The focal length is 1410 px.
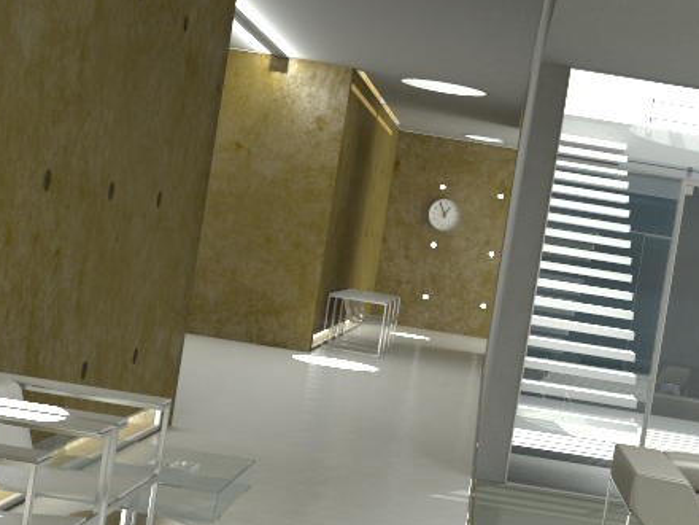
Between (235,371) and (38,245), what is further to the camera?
(235,371)

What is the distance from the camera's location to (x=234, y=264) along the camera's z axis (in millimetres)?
16401

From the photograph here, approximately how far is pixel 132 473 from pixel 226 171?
1057 cm

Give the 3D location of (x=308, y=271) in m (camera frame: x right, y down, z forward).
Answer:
(-0.45, 0.10, 16.31)

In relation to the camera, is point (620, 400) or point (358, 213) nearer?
point (620, 400)

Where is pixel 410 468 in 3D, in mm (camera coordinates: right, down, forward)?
(393, 1321, 9037)

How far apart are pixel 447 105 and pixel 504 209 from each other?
5.50m

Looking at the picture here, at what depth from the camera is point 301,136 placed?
16.3 meters

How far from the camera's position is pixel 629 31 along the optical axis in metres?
7.26

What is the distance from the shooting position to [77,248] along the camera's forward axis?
266 inches

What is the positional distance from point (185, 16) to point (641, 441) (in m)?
3.81

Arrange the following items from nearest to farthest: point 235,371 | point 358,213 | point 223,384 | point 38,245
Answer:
point 38,245
point 223,384
point 235,371
point 358,213

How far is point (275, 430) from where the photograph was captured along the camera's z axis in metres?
9.87

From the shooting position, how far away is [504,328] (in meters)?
8.98

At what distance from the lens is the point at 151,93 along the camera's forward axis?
764cm

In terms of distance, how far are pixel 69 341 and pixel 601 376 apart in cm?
360

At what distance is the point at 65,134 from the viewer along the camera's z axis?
20.7 ft

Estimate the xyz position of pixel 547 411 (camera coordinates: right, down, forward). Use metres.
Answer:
(1.27, 0.96, 8.96)

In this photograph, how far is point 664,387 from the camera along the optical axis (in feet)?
29.0

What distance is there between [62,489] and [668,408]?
4764mm

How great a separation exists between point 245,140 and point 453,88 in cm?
265

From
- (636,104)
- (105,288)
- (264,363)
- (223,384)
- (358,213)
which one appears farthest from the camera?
(358,213)

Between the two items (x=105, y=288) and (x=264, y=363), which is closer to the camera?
(x=105, y=288)
